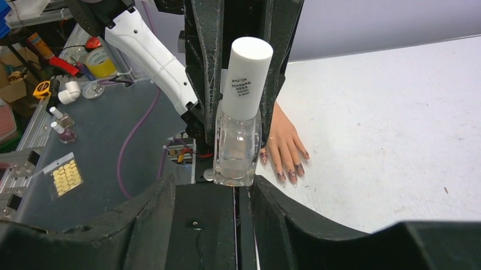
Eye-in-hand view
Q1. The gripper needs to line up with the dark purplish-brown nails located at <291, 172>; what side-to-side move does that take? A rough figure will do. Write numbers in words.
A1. one hundred forty-nine millimetres to the right

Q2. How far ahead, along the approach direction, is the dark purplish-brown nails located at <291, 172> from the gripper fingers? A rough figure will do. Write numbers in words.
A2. two hundred twenty millimetres

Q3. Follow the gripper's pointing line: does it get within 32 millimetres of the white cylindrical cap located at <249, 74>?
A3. no

